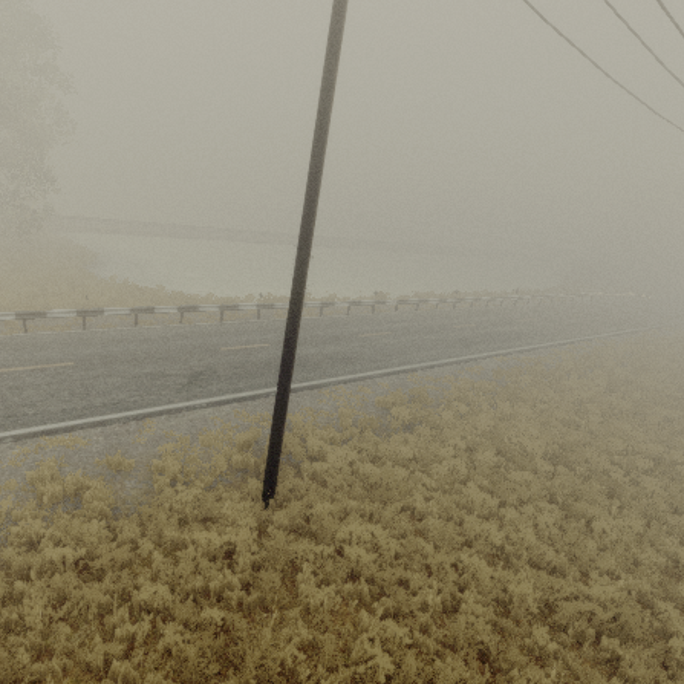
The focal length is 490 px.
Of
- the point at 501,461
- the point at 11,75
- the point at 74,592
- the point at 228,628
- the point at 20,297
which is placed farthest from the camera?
the point at 11,75

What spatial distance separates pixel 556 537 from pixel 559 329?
24.2 meters

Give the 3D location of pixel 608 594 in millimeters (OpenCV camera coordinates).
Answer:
(4758, 4570, 9044)

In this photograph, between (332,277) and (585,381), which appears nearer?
(585,381)

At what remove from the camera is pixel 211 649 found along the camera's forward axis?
662cm

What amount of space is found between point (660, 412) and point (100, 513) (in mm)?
20190

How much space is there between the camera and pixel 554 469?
14410 millimetres

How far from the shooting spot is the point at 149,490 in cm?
999

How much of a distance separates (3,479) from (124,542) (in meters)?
3.22

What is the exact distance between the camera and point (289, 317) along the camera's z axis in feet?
29.5

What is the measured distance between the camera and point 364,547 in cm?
938

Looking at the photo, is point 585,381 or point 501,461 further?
point 585,381

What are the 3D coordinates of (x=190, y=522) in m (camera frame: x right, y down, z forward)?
(-3.04, 3.60, 9.40)

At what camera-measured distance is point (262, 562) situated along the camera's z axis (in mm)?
8587

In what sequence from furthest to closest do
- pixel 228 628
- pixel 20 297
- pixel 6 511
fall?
1. pixel 20 297
2. pixel 6 511
3. pixel 228 628

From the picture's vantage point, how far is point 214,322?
74.0 feet

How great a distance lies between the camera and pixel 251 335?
2055 cm

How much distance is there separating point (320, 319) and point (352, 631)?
61.8 feet

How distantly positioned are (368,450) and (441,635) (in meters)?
5.63

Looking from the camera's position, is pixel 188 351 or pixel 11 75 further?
pixel 11 75
